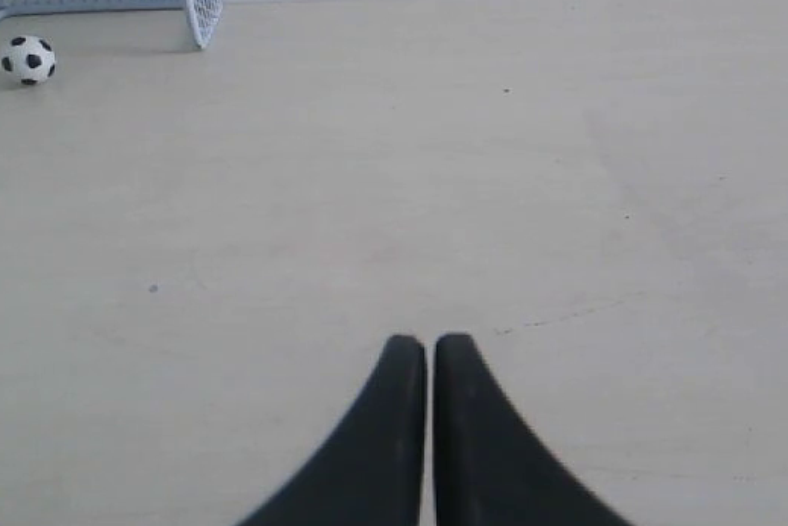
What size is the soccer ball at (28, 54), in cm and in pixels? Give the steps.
True size ≈ 3.6 cm
Edges: (28, 35), (28, 85)
Size in pixels = 85 − 35 = 50 px
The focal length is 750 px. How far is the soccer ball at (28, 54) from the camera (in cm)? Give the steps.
Depth = focal length × true size / size in pixels = 750 × 3.6 / 50 = 54.0 cm
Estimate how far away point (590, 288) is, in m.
0.37
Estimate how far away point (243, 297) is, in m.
0.37
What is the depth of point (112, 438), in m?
0.31
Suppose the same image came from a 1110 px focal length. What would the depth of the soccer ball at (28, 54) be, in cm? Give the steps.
Depth = focal length × true size / size in pixels = 1110 × 3.6 / 50 = 79.9 cm
